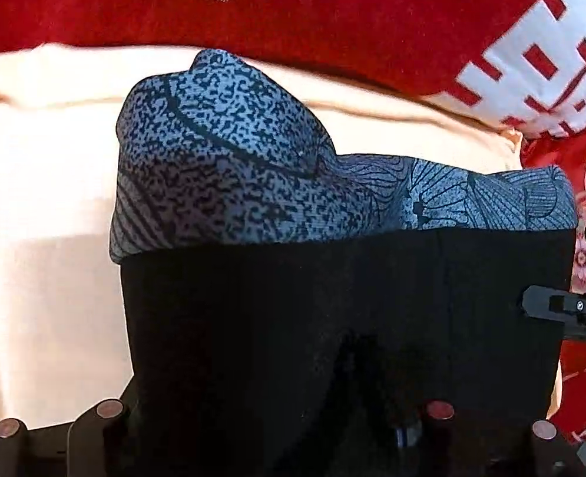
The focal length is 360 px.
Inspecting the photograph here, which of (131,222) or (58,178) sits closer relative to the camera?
(131,222)

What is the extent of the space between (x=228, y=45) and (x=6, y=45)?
0.520 feet

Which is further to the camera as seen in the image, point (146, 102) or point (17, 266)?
point (17, 266)

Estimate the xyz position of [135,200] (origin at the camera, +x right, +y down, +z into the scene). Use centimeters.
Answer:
(-3.3, -0.8, 7.1)

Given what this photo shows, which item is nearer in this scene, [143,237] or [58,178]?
[143,237]

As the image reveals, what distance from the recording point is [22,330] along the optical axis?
16.9 centimetres

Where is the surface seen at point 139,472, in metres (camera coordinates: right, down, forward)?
(-0.035, 0.055, 0.067)

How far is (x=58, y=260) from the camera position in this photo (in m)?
0.187

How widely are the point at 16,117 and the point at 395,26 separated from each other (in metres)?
0.269

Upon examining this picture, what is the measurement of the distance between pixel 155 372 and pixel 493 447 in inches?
3.15

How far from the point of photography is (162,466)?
0.069 meters

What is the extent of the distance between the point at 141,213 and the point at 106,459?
2.14 inches

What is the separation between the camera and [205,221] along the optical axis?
71mm

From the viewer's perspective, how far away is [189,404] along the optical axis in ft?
0.235

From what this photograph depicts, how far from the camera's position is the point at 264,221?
0.248 ft

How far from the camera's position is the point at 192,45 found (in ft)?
0.713

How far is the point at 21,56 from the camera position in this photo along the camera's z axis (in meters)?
0.166

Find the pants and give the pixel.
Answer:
(332, 315)
